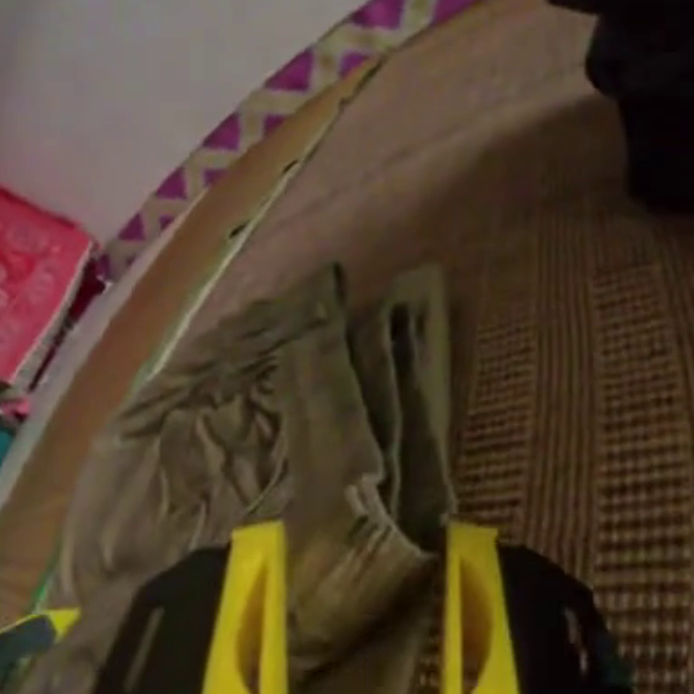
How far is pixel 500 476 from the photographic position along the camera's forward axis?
0.232 m

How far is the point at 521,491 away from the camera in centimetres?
21.8

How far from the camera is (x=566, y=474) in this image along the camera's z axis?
0.687ft

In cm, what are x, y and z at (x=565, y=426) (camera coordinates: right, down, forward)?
(10.4, 3.3, 22.8)

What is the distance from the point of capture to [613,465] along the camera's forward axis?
198mm

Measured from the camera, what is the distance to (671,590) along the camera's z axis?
0.146 m

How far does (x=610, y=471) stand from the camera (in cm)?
19.7

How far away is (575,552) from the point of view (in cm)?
18.1

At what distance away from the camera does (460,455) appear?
10.08 inches

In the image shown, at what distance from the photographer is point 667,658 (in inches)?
5.09
